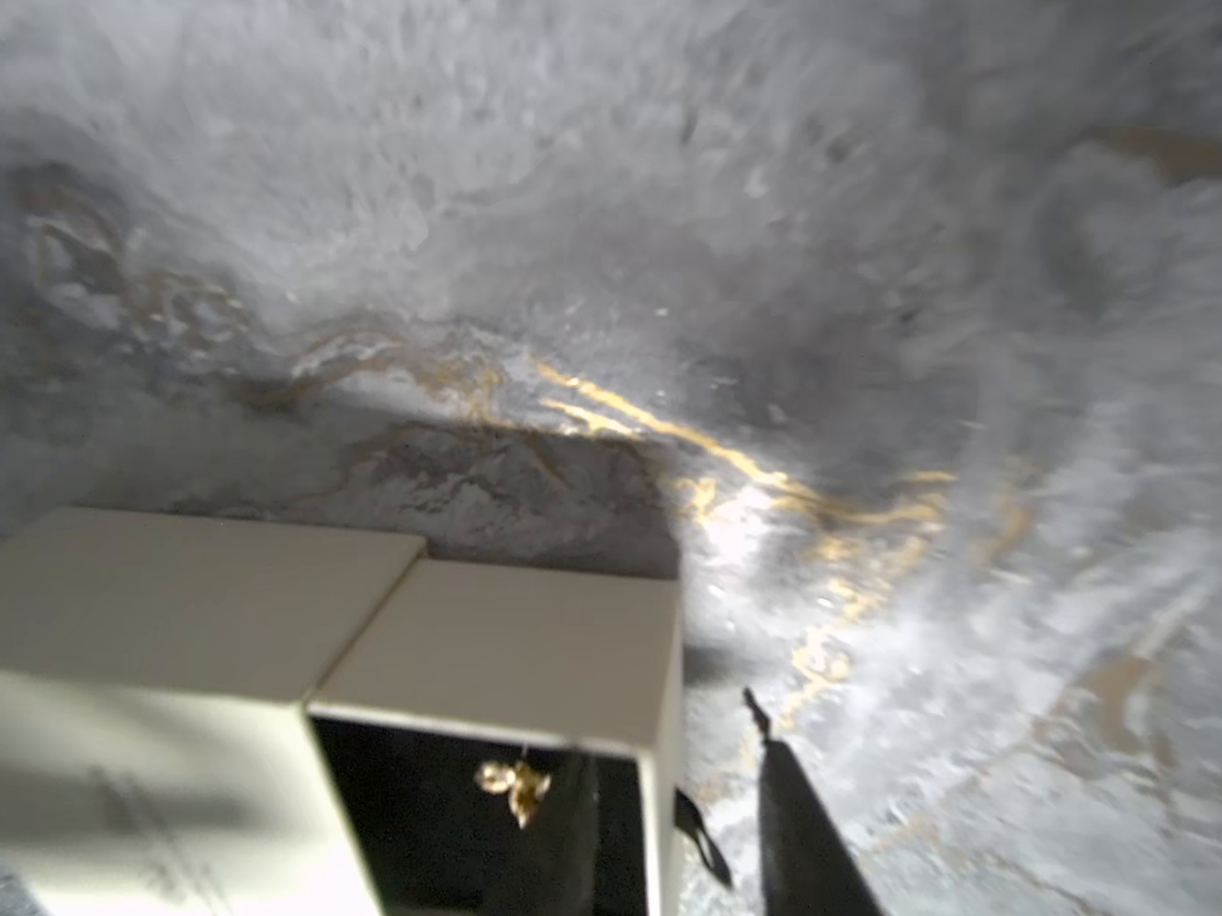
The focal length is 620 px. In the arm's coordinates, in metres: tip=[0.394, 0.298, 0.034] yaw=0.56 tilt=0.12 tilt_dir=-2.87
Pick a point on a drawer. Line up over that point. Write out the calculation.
Drawer: pixel (517, 635)
Spot straight below the gripper: (704, 657)
Gap right in the picture ≈ -0.027 m
Gap up in the picture ≈ 0.018 m
Picture right, in the arm's axes = (cos(yaw), sin(yaw)) = (cos(0.56), sin(0.56)) = (0.847, 0.531)
Picture up, in the arm's axes = (-sin(yaw), cos(yaw)) = (-0.531, 0.847)
Move = gap right · picture right + gap up · picture up = -0.027 · (0.847, 0.531) + 0.018 · (-0.531, 0.847) = (-0.032, 0.001) m
New position = tip + move = (0.394, 0.298) + (-0.032, 0.001) = (0.362, 0.299) m
Distance to move = √((-0.032)² + 0.001²) = 0.032 m
Lined up before the move (within 0.02 m)? 0.032 ≥ 0.02, so no
